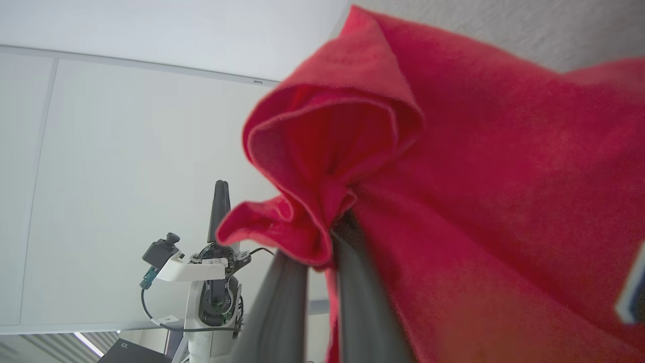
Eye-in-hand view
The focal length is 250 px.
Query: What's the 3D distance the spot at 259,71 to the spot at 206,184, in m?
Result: roughly 0.526m
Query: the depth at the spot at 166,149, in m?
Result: roughly 0.846m
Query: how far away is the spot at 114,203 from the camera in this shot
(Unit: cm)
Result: roughly 79.6cm
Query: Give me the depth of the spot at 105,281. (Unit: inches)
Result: roughly 31.1in
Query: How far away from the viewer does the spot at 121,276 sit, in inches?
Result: roughly 31.5in
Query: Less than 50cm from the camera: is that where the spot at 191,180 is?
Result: nope
